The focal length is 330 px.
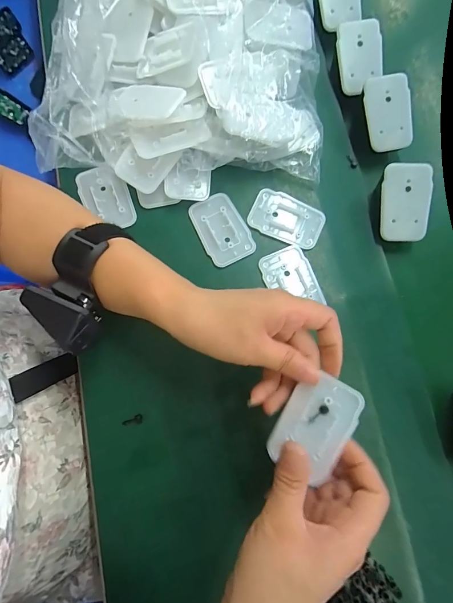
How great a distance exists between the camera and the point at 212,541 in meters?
0.26

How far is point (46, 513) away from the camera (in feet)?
0.95

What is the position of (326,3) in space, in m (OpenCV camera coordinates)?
(0.104, -0.311, 0.344)

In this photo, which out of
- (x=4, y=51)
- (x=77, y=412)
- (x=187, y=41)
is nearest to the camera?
(x=187, y=41)

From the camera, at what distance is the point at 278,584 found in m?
0.17

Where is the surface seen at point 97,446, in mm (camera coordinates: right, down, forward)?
(-109, 122, 277)

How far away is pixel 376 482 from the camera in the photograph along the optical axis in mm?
209

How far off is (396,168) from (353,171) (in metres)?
0.05

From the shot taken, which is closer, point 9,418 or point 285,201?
point 9,418

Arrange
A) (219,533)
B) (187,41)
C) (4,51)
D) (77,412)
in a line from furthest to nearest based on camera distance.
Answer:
(4,51) → (77,412) → (187,41) → (219,533)

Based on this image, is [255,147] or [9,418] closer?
[9,418]

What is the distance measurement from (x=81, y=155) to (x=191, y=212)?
111 millimetres

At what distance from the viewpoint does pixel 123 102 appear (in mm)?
316

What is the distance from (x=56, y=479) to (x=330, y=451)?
242 mm

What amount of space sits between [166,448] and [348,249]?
252 mm

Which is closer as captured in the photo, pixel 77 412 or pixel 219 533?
pixel 219 533

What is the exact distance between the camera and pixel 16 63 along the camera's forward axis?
2.002 feet

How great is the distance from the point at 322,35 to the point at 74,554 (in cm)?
59.3

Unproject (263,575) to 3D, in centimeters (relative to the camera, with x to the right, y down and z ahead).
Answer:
(2.0, 14.8, 17.8)

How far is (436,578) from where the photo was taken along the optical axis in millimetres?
299

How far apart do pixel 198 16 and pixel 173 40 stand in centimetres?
3.0

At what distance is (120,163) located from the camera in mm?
304

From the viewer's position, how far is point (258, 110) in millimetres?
283
